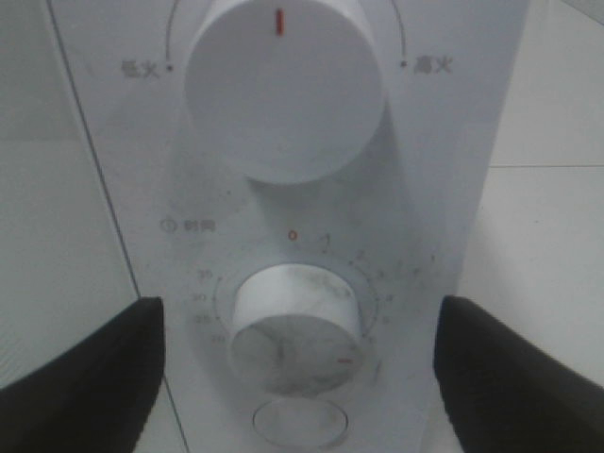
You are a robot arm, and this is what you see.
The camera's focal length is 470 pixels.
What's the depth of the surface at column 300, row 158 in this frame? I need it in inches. 3.6 in
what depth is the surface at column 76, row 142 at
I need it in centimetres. 11.0 cm
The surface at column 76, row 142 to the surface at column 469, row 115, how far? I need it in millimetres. 89 mm
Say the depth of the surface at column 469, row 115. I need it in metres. 0.104 m
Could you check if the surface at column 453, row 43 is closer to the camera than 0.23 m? yes
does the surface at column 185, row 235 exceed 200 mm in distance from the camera no
